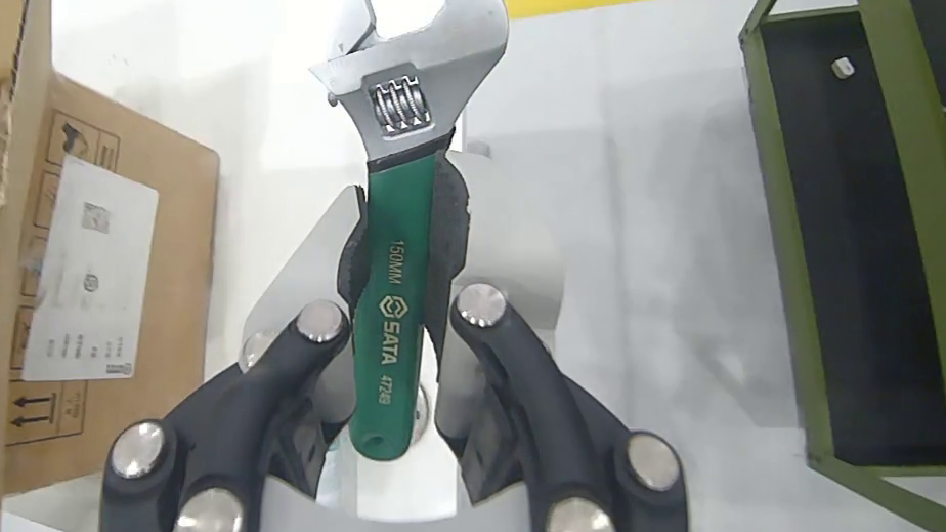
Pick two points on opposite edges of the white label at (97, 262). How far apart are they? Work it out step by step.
Physical size ≈ 12.8 cm
Edge pixels: (75, 380), (115, 174)
Apparent size = √((115 − 75)² + (380 − 174)²) = 210 px
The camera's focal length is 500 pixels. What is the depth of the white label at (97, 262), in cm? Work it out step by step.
Distance from the camera = focal length × physical size / apparent size = 500 × 12.8 / 210 = 30.5 cm
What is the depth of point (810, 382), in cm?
62.8
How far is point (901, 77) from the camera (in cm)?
41.7
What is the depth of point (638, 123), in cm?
91.8
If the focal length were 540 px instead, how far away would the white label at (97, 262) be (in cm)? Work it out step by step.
Distance from the camera = focal length × physical size / apparent size = 540 × 12.8 / 210 = 32.9 cm
